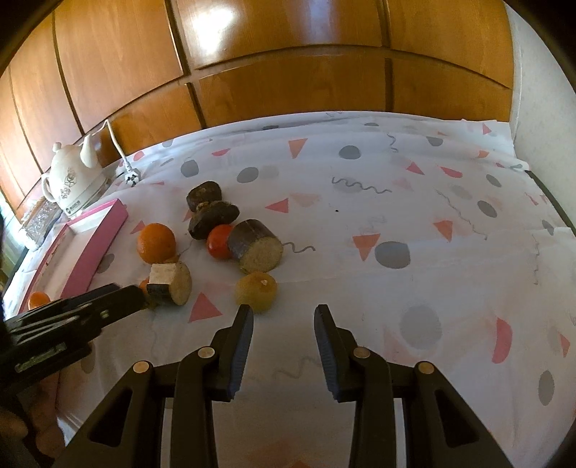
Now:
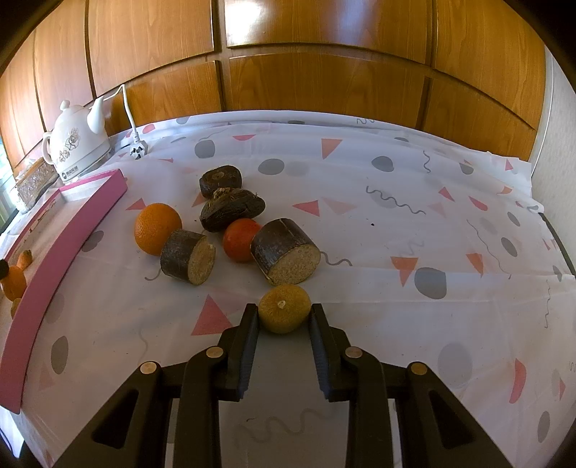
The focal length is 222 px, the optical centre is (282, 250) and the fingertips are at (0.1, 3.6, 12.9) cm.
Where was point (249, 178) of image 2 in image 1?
[228, 188]
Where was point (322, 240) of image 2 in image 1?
[288, 233]
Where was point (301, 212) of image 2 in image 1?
[272, 212]
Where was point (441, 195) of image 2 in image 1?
[410, 171]
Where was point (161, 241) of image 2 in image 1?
[160, 254]
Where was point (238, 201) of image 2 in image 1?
[214, 211]
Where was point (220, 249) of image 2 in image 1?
[206, 253]
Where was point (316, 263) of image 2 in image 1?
[280, 252]
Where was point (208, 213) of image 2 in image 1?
[193, 225]
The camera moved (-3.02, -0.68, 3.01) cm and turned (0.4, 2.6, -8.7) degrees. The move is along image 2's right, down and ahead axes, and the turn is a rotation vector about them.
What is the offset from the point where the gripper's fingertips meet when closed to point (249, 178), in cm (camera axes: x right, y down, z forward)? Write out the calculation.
In image 1: (228, 188)
Lens distortion: small
With the camera's turn undone = (228, 188) rotated by (-0.4, -2.6, 8.7) degrees = (227, 181)
Parallax in x = 227 − 249 = -22 px
Pixels from centre = 227 − 282 = -55 px
Depth = (focal length × move right − pixels from centre × move ahead) / parallax = (222 × (-3.02) − (-55) × 3.01) / (-22) = (-670.44 − (-165.55)) / (-22) = -504.89 / (-22) = 22.9 cm
Right of the camera ≈ -3.6 cm
Down from the camera ≈ -7.8 cm
Offset = (right, down, depth) − fingertips = (-3.6, -7.8, 22.9) − (0.1, 3.6, 12.9) = (-3.7, -11.4, 10.0) cm
Between the fingers? no
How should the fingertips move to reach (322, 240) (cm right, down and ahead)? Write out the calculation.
In image 1: (288, 233)
Lens distortion: small
With the camera's turn undone = (288, 233) rotated by (-0.4, -2.6, 8.7) degrees = (280, 235)
Parallax in x = 280 − 322 = -42 px
Pixels from centre = 280 − 282 = -2 px
Depth = (focal length × move right − pixels from centre × move ahead) / parallax = (222 × (-3.02) − (-2) × 3.01) / (-42) = (-670.44 − (-6.02)) / (-42) = -664.42 / (-42) = 15.8 cm
Right of the camera = (x − centre x) × depth / focal length = (322 − 282) × 15.8 / 222 = 2.8 cm
Down from the camera = (y − centre y) × depth / focal length = (240 − 250) × 15.8 / 222 = -0.7 cm
Offset = (right, down, depth) − fingertips = (2.8, -0.7, 15.8) − (0.1, 3.6, 12.9) = (2.7, -4.3, 2.9) cm
Between the fingers? no
